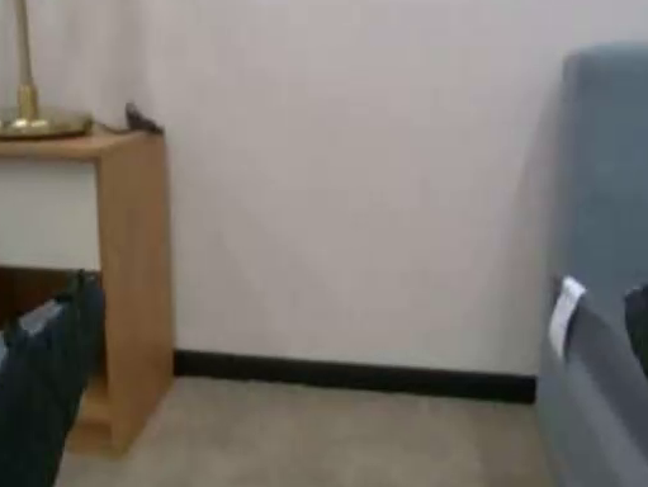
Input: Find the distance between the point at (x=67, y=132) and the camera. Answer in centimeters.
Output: ~113.7 cm
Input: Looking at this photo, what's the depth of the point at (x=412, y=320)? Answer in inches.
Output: ~53.5 in
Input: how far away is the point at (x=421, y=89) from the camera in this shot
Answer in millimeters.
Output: ~1285 mm
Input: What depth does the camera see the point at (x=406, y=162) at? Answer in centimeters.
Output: ~131.0 cm
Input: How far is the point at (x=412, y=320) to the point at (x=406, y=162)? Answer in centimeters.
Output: ~25.9 cm
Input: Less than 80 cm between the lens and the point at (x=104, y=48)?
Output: no
